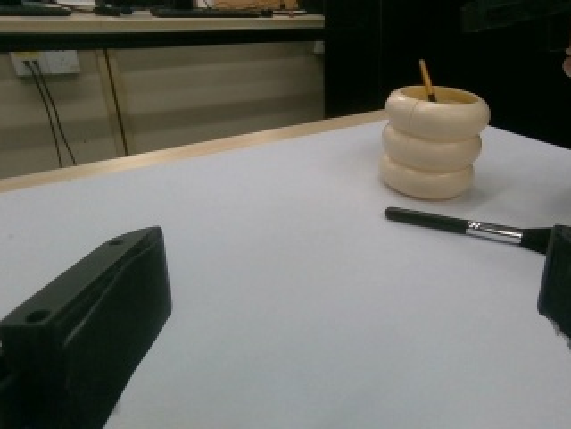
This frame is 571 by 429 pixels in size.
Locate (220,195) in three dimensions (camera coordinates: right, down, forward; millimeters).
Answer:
(-65, -19, 400)

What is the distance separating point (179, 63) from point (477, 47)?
3.467 feet

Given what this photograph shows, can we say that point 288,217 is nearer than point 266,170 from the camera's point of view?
Yes

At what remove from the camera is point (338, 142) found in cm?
54.3

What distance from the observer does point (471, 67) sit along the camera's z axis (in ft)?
3.760

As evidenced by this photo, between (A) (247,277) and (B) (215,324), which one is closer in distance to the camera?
(B) (215,324)

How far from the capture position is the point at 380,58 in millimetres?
1529

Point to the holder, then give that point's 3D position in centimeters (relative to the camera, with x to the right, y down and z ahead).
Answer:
(434,145), at (14.3, -6.6, 36.0)

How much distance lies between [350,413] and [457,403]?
58 millimetres

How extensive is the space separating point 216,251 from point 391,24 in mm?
1412

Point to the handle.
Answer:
[425,81]

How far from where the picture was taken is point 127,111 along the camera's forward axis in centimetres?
147.9

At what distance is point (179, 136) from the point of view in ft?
5.338

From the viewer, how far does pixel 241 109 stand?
172.5cm

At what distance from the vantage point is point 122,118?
1.476 metres

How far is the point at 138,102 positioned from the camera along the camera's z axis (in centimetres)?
148.7

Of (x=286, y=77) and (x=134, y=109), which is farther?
(x=286, y=77)

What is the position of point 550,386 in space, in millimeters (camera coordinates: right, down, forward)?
(147, 96, 203)

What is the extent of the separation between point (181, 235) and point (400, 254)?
0.185 m
